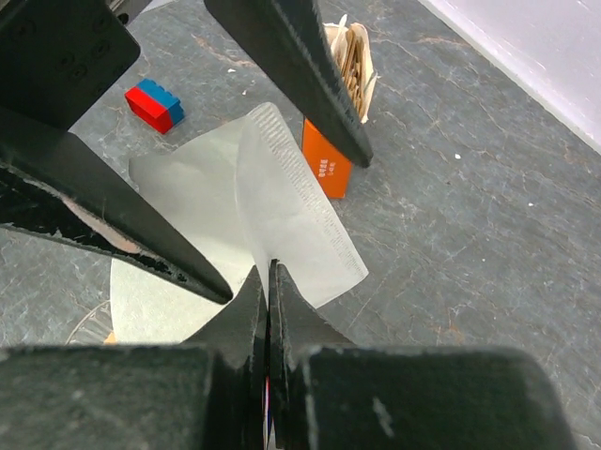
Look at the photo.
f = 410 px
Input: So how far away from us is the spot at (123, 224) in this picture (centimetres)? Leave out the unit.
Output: 9.8
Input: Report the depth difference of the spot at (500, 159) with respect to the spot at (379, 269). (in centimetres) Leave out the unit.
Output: 6.9
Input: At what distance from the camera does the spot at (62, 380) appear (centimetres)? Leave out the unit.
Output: 3.1
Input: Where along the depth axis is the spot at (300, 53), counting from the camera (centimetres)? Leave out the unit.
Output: 9.9
